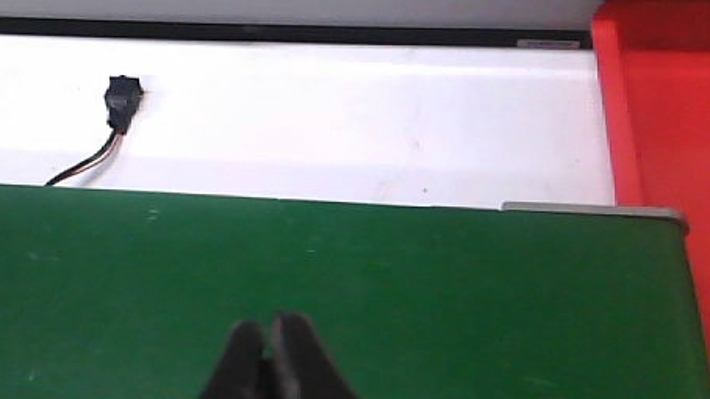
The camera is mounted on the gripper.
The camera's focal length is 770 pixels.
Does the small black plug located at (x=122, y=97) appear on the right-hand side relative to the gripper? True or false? false
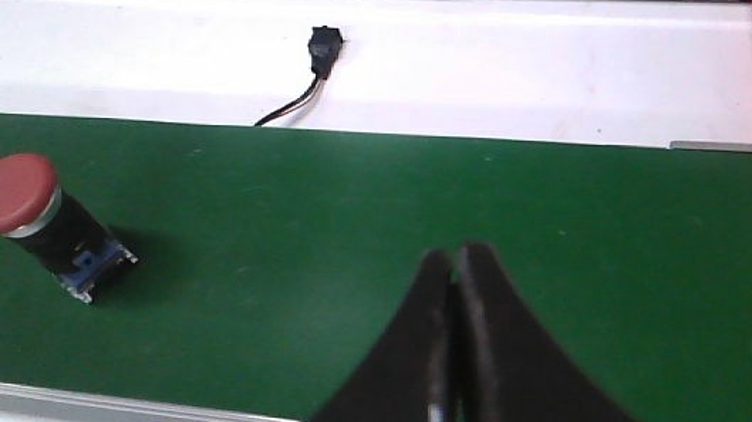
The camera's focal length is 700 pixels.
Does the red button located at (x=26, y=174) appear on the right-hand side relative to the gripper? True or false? false
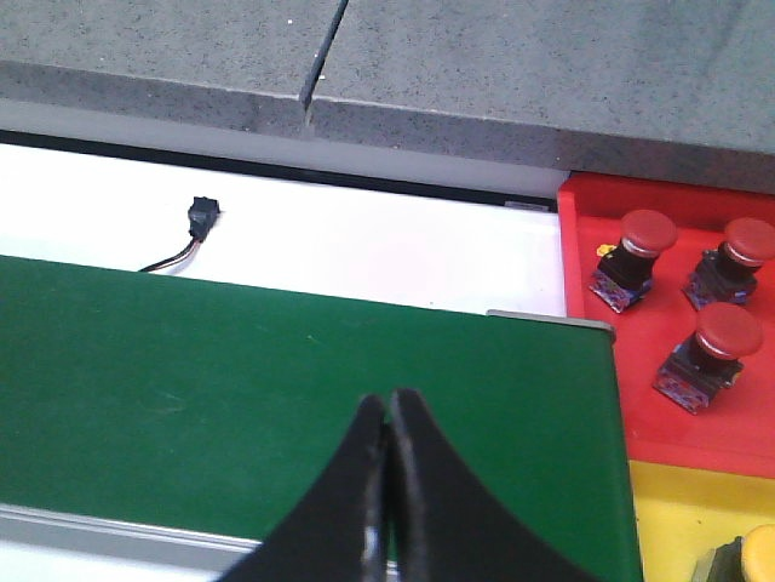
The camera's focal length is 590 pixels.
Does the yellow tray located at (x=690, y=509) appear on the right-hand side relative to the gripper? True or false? true
